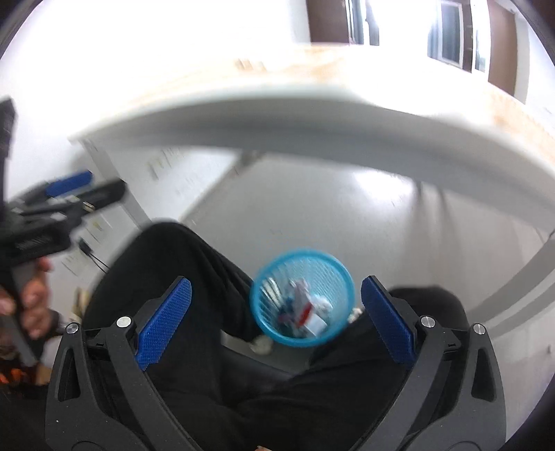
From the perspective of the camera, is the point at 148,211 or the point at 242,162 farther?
the point at 242,162

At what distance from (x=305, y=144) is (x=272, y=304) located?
61.2cm

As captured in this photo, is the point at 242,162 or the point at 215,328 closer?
the point at 215,328

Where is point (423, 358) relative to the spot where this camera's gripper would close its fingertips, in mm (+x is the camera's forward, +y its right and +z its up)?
(-84, 46, -8)

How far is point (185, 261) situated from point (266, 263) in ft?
1.862

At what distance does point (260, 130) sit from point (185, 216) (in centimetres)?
101.5

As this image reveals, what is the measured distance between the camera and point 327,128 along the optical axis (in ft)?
0.403

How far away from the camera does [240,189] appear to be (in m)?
1.236

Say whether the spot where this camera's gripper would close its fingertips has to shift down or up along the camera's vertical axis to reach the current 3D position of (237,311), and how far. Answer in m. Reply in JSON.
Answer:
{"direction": "down", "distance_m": 0.182}

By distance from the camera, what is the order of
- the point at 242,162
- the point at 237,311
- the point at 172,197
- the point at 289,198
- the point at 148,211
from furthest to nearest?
1. the point at 242,162
2. the point at 289,198
3. the point at 172,197
4. the point at 148,211
5. the point at 237,311

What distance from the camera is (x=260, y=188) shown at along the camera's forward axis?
4.001 ft

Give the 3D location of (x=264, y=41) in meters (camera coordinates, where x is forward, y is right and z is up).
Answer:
(1.139, -0.081, 1.287)

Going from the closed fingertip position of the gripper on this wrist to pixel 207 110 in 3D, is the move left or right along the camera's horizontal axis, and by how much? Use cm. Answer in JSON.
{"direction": "left", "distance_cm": 5.5}

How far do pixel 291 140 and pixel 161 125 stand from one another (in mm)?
140

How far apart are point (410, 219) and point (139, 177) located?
1260 millimetres

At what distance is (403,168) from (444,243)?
987 mm

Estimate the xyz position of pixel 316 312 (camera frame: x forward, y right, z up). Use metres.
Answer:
(0.610, 0.126, -0.288)

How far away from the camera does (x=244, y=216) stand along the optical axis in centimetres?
108.6

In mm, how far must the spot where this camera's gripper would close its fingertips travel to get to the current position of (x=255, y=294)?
438

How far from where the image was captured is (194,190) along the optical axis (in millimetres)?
1069

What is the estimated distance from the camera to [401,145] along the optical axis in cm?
10.8

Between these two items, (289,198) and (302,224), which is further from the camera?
(289,198)

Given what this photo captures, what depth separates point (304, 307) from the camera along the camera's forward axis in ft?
1.882

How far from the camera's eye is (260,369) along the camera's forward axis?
27.5 centimetres

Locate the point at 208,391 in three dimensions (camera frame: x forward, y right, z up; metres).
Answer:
(0.207, -0.090, -0.231)

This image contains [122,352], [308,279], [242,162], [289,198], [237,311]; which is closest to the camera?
[122,352]

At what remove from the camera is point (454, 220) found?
84.8 centimetres
